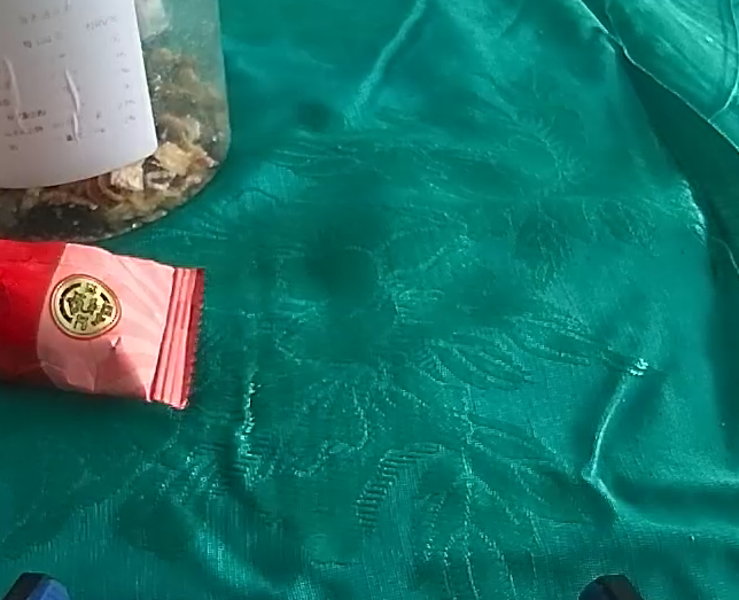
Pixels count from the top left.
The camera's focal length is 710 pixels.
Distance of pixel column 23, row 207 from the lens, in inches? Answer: Approx. 6.3in.
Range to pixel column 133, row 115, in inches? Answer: Approx. 6.1in.
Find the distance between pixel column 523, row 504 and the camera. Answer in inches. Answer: Approx. 4.9in.
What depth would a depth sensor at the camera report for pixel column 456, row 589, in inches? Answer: Approx. 4.5in.
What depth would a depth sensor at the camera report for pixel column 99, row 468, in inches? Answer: Approx. 5.0in.
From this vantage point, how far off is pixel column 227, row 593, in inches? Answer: Approx. 4.4in.
